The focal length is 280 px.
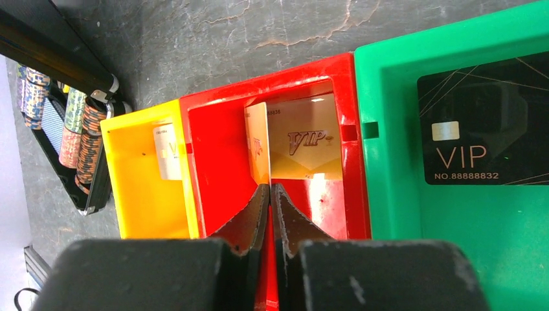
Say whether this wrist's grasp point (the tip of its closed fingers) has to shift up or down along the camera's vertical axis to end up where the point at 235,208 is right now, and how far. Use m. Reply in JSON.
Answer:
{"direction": "down", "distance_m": 0.023}

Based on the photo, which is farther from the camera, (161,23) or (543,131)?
(161,23)

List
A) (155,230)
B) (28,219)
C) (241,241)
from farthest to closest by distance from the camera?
(28,219) > (155,230) > (241,241)

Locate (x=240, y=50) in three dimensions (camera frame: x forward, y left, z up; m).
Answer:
(0.251, 0.029, 0.095)

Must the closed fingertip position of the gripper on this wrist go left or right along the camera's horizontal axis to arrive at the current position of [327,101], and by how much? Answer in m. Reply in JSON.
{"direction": "right", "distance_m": 0.035}

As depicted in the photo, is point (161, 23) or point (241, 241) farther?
point (161, 23)

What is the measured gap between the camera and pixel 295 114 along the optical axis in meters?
0.19

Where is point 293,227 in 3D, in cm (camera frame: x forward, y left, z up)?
(8.6, -0.6, -2.2)

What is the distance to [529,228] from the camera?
5.96 inches

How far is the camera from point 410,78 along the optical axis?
0.13 meters

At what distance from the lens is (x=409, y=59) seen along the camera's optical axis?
0.349ft

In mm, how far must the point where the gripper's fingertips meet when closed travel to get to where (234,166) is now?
71

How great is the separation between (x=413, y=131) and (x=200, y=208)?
141mm

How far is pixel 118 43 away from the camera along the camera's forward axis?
36.4cm

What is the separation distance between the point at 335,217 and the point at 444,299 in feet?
0.64

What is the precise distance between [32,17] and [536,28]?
0.37 m

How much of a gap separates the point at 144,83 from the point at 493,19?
34.6cm

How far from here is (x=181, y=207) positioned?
31.5cm

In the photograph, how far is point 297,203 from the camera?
0.23 meters

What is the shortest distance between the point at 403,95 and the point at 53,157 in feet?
1.80

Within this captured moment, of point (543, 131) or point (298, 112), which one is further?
point (298, 112)

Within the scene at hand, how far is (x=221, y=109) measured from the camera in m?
0.19

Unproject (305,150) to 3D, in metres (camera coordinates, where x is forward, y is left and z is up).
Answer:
(0.186, -0.021, 0.004)

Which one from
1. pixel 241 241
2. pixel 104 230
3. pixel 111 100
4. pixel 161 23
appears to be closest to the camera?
pixel 241 241

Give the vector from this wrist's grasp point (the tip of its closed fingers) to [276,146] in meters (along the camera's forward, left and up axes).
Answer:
(0.049, -0.003, 0.024)

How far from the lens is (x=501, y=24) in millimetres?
90

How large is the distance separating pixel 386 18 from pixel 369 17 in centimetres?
1.1
